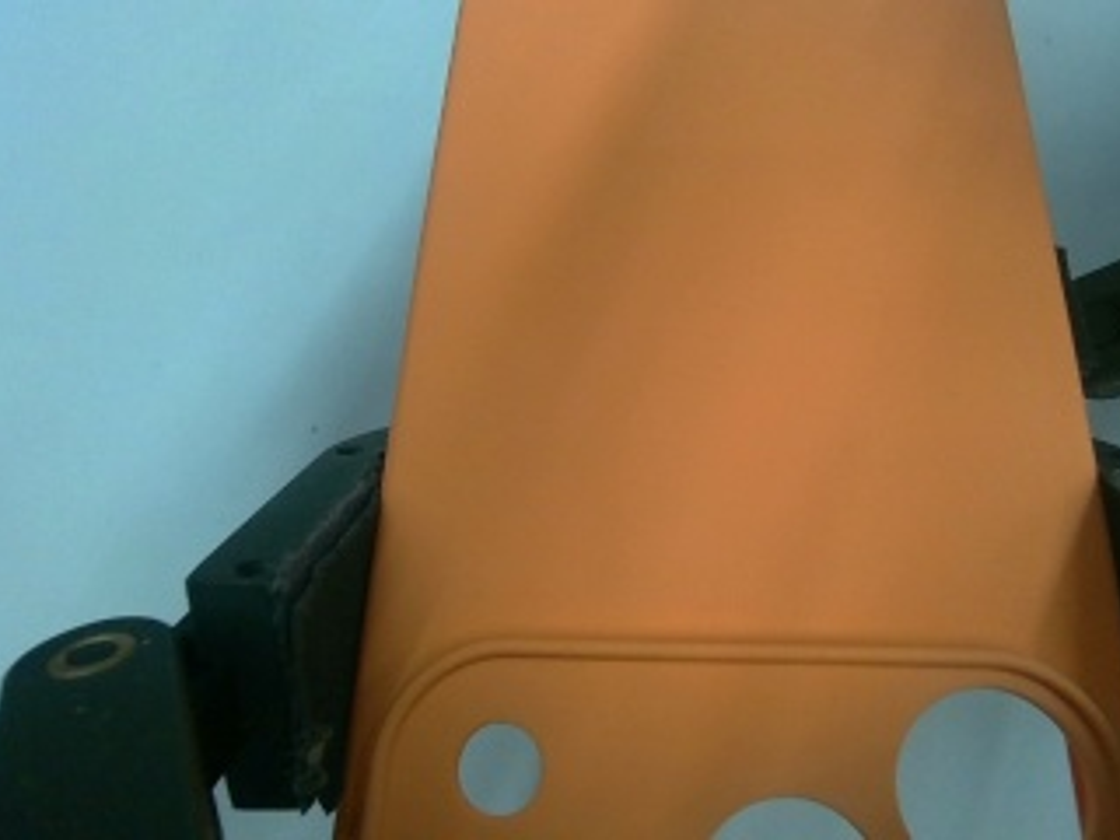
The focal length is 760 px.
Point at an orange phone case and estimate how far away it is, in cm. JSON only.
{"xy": [740, 537], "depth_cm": 7.1}
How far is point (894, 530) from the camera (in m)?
0.07
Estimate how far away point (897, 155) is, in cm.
8.4
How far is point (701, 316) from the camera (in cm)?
7.8
